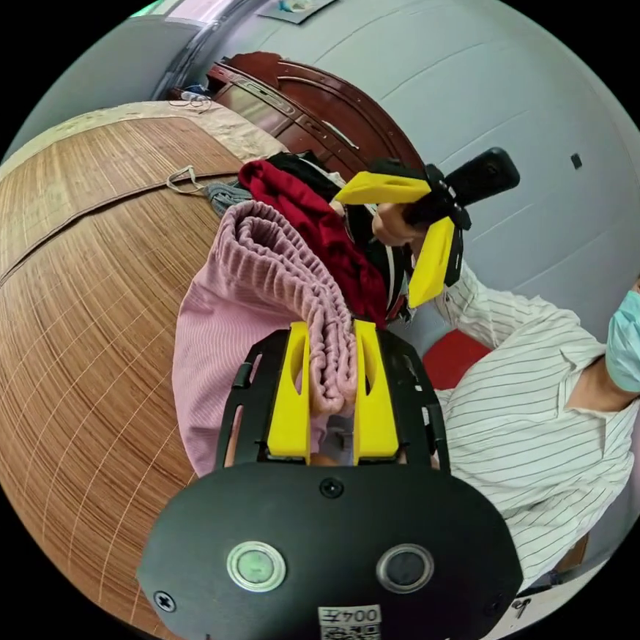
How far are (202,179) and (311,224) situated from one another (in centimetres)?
58.1

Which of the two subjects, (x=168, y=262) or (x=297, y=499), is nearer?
(x=297, y=499)

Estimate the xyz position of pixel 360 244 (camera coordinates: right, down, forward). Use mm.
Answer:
(204, -387, 999)

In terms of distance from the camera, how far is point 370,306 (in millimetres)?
1035

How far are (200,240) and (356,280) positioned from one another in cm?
66.9

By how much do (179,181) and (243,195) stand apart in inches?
11.84

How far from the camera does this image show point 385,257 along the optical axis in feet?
3.461

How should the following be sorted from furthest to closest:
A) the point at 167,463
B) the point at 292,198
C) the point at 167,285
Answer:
the point at 292,198, the point at 167,285, the point at 167,463

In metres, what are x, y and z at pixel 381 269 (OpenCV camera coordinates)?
(0.329, -0.278, 1.068)

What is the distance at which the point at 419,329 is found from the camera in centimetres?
260.5

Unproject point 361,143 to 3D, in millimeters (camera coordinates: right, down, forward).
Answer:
(321, -1466, 1329)

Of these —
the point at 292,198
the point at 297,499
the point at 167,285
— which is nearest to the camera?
the point at 297,499

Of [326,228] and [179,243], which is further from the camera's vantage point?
[326,228]

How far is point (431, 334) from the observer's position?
8.562 ft

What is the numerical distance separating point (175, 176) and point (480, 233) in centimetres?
255.6

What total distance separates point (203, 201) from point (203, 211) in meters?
0.064

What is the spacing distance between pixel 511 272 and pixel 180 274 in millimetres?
2951

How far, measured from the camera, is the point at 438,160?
1.344 metres

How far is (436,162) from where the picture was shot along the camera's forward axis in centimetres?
135.9

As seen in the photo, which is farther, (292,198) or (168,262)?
(292,198)

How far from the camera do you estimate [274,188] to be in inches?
30.80

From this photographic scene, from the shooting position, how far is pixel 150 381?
37.3 centimetres

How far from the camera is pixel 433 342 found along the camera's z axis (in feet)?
8.808
